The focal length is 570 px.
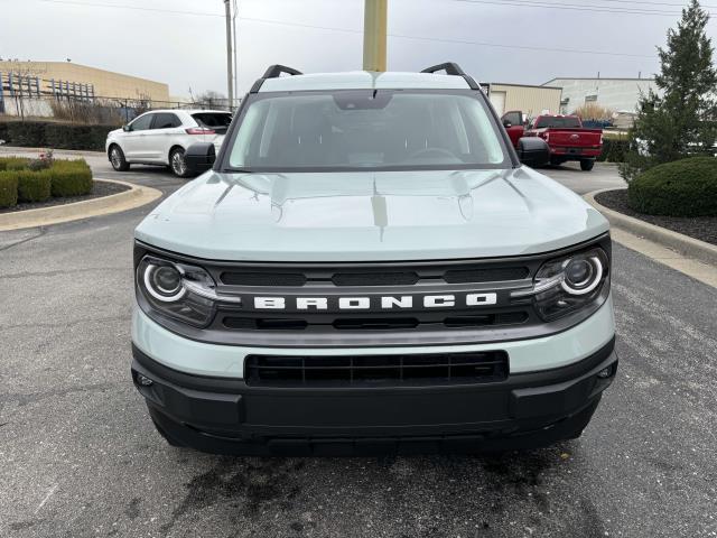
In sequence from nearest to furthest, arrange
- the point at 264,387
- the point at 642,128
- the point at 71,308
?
1. the point at 264,387
2. the point at 71,308
3. the point at 642,128

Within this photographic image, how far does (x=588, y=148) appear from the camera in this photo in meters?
18.0

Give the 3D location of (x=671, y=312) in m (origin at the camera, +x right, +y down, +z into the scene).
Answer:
(2.66, 0.37, 4.82)

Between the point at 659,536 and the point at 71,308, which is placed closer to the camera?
the point at 659,536

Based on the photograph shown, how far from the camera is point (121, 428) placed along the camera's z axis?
301 centimetres

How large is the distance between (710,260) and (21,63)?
7685cm

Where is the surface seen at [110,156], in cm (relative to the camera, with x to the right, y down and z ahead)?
(-705, -320, 1612)

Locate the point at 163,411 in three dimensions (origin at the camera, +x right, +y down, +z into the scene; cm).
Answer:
(-72, 53, 209)

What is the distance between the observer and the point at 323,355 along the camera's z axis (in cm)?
189

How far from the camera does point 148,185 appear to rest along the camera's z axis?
13055 millimetres

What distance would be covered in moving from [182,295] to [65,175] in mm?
9469

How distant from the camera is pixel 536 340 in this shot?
76.4 inches

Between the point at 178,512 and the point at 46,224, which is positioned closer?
the point at 178,512

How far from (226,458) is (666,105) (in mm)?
10829

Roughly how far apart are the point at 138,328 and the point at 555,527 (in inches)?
71.1

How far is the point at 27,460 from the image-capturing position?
2.75 meters

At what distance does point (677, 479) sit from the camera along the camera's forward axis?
2.57 meters

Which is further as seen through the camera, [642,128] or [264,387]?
[642,128]

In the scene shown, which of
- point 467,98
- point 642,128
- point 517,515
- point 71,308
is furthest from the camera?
point 642,128

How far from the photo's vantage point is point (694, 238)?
7.23 m

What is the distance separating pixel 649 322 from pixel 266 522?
11.7ft

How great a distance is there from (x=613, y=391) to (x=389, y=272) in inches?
85.6

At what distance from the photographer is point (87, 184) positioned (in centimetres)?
1054
